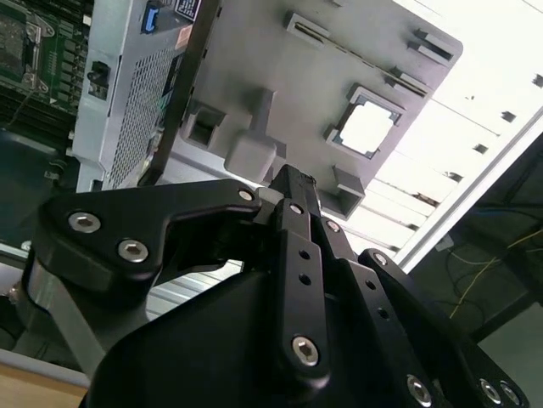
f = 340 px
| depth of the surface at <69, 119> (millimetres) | 346 |
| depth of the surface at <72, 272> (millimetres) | 68 |
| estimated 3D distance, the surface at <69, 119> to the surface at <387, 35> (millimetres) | 326 |
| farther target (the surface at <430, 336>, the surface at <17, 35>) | surface at <17, 35> |
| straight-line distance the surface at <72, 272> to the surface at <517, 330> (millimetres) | 2080 |
